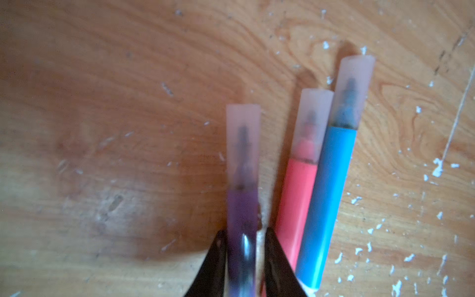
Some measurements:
Q: If I nudge the translucent pen cap seen at <357, 66> horizontally to decrease its separation from the gripper, does it move right or left?
A: Left.
Q: If the gripper and the translucent pen cap seen at <357, 66> were listed in the camera's left-to-right order, would the translucent pen cap seen at <357, 66> come last?
A: Yes.
